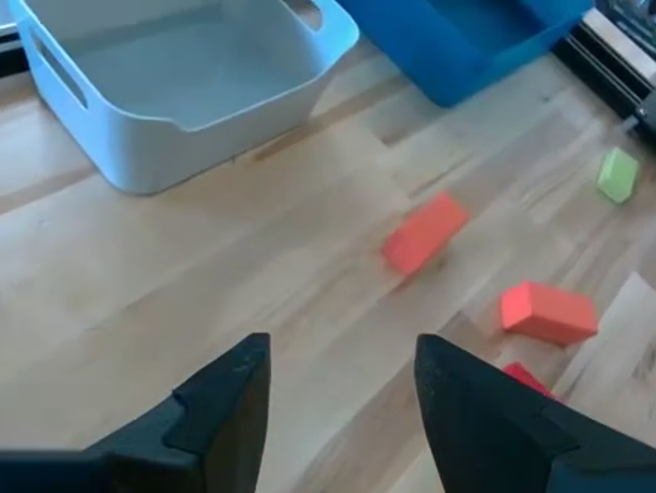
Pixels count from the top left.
1. If the arm reached for the image centre instead of the yellow-green cube seen at column 622, row 167, which way would it need to shift to reach the yellow-green cube seen at column 622, row 167, right or left?
[a] right
[b] left
[a]
2. Sorting objects by depth in ascending order, with depth measured from the camera, which comes last, the yellow-green cube seen at column 622, row 167 or the orange block seen at column 415, row 242?
[a] the orange block
[b] the yellow-green cube
[b]
3. The arm sets a ruler down so it separates the yellow-green cube seen at column 622, row 167 from the orange block seen at column 415, row 242. Which side of the ruler is the orange block seen at column 415, row 242 on in the image, right or left?
[a] right
[b] left
[b]
4. Measuring in pixels up from the bottom edge of the photo, is the orange block seen at column 415, row 242 at a greater height than the yellow-green cube seen at column 622, row 167?
[a] yes
[b] no
[b]
